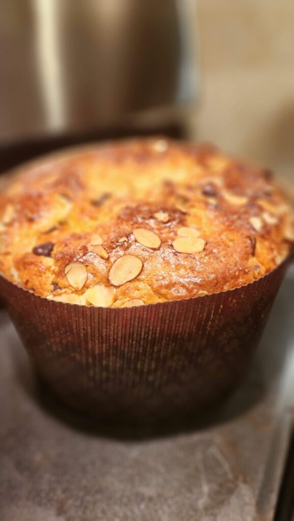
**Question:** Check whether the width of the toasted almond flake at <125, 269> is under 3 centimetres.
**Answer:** Yes.

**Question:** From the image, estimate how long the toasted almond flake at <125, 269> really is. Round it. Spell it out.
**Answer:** Two centimetres.

